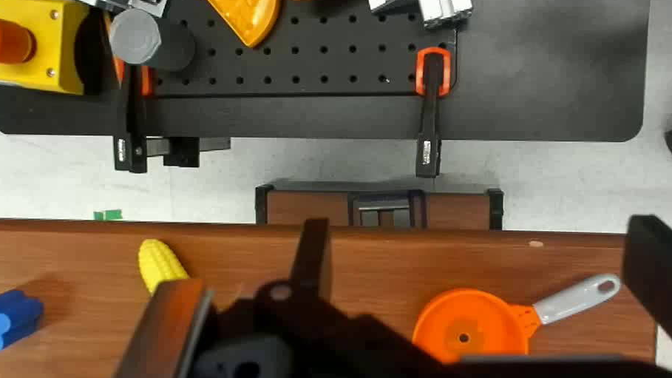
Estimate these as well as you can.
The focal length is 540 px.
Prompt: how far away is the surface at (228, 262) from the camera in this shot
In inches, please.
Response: 18.7 inches

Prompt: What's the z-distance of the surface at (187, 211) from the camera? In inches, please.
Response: 51.1 inches

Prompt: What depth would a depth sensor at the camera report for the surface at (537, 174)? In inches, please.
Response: 43.5 inches

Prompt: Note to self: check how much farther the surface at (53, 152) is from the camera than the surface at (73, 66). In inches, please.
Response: 33.8 inches

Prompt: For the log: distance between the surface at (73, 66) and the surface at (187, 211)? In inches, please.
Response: 32.0 inches

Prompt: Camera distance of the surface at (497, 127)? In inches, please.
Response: 17.7 inches

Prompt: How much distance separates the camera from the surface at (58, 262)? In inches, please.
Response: 19.9 inches

